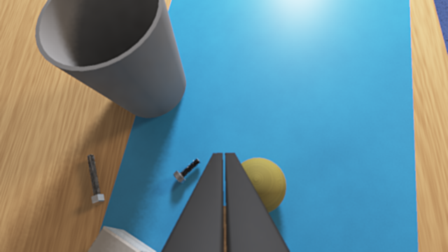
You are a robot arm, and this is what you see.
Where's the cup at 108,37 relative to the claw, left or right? Left
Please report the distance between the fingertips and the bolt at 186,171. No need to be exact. 10 cm
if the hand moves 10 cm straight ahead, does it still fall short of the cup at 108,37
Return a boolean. True
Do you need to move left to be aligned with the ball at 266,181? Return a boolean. False
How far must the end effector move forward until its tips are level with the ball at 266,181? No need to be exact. 3 cm
